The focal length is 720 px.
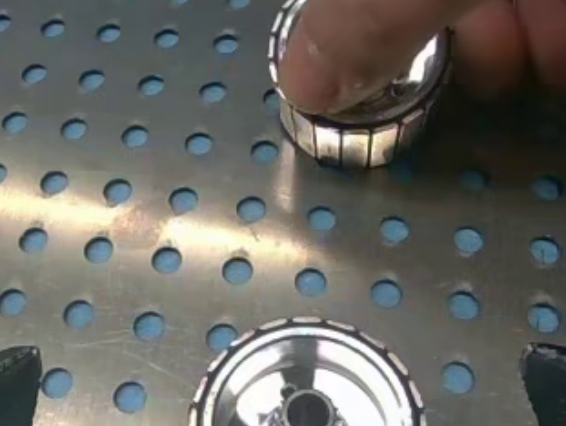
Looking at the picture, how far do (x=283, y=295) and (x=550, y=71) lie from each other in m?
0.080

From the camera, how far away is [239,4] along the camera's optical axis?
207 mm

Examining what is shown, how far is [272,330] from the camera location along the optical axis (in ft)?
0.472

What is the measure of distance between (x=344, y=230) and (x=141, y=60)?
2.82 inches

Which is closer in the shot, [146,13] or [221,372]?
[221,372]

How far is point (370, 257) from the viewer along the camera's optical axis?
0.168 m

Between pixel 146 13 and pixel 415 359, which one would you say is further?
pixel 146 13

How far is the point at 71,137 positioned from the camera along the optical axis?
0.595ft

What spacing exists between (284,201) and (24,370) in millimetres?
93

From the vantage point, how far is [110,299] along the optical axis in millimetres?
158

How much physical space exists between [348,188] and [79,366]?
7.6 centimetres

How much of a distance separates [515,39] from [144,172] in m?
0.091

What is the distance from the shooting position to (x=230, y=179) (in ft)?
0.577

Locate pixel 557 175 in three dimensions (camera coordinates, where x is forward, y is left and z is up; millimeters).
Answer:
(182, -65, 8)

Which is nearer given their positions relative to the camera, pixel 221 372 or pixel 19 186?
pixel 221 372

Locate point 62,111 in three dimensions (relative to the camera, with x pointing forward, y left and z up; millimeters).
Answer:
(183, 57, 26)

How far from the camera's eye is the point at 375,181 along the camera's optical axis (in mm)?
179

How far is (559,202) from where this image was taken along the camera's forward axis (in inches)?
7.01

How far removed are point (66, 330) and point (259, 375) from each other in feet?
0.149

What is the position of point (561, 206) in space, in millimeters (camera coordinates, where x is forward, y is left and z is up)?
(178, -64, 1)

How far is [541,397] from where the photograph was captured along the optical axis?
0.332ft
